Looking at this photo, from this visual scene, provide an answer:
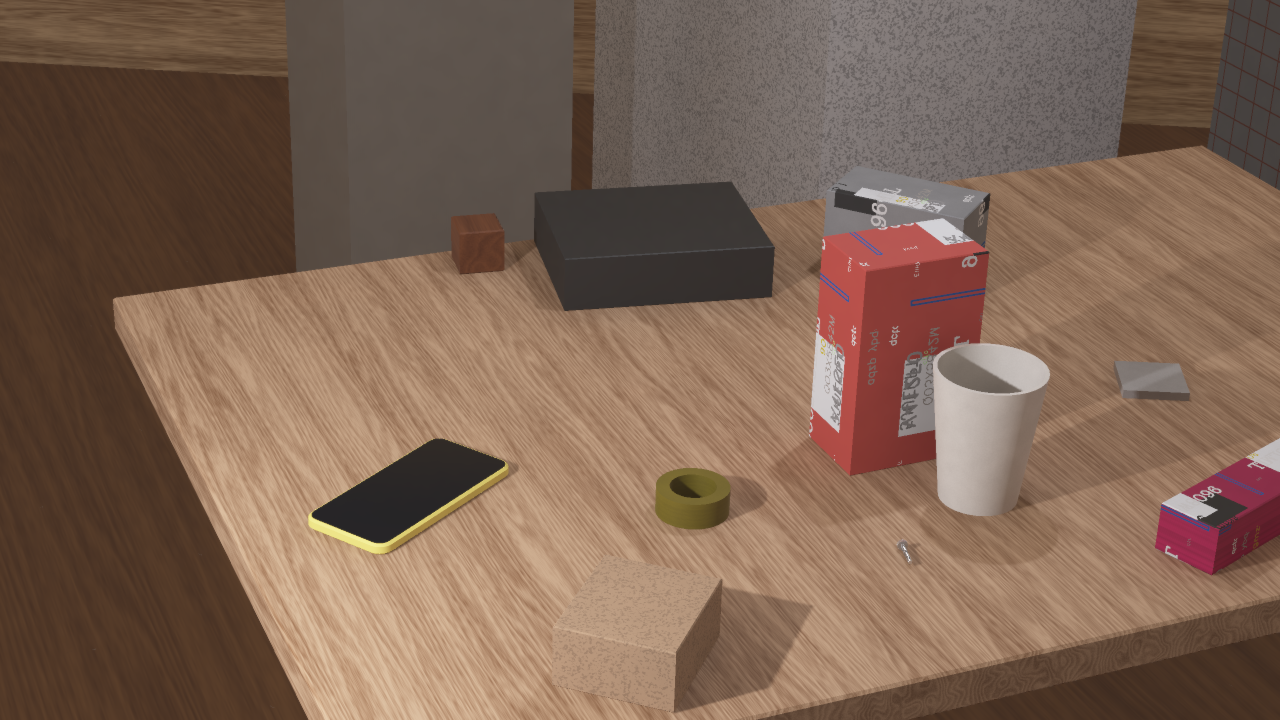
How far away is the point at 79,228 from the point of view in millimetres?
3946

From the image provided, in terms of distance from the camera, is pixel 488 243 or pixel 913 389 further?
pixel 488 243

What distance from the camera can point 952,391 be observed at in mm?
1518

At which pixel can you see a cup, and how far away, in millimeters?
(985, 424), 1518 millimeters

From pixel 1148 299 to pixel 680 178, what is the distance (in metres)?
1.861

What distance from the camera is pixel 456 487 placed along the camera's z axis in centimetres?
155.7

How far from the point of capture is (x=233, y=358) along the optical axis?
1740 millimetres

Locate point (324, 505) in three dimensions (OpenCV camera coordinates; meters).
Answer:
(-0.211, 0.097, 1.530)

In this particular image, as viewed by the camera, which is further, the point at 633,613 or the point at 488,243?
the point at 488,243

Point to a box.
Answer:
[637, 633]

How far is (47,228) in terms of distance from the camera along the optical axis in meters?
3.943

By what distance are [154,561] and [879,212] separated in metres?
1.454

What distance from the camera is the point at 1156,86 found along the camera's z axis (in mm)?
4523

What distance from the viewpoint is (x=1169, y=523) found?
151.1 centimetres

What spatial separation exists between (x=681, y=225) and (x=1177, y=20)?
9.277 feet

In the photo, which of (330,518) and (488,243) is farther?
(488,243)

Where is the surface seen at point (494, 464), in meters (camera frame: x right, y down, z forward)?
(-0.101, 0.072, 1.587)

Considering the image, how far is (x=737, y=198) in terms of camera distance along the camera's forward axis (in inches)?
76.14

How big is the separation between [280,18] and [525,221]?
56.42 inches
